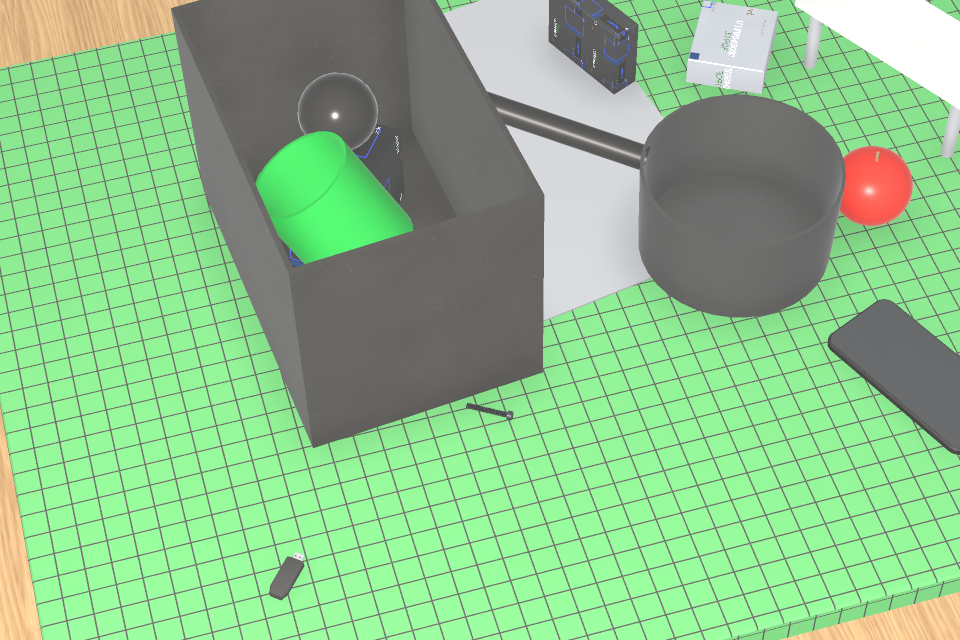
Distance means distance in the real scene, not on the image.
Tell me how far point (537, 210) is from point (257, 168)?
0.381 metres

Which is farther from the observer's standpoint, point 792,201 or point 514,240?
point 792,201

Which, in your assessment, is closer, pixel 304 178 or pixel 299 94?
pixel 304 178

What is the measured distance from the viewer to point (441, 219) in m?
1.852

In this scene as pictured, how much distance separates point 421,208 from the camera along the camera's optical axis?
6.103ft

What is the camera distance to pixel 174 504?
5.507 feet

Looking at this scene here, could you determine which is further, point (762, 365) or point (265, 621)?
point (762, 365)

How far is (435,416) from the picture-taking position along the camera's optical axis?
172.7cm

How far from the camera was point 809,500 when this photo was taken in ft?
5.480

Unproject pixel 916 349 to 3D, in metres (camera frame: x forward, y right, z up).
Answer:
(1.750, 0.359, -0.024)

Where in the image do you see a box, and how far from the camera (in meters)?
[732, 47], 1.942 meters

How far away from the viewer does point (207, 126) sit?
171.8 cm

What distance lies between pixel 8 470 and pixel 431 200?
32.52 inches

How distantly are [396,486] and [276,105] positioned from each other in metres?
0.365

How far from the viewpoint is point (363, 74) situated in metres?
1.842

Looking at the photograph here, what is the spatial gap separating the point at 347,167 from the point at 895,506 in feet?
1.650

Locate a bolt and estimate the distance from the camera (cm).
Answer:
[491,411], 172.2 cm

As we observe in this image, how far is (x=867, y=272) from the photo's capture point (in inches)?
71.36

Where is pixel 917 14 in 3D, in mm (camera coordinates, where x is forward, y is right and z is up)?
(1901, 391, 273)
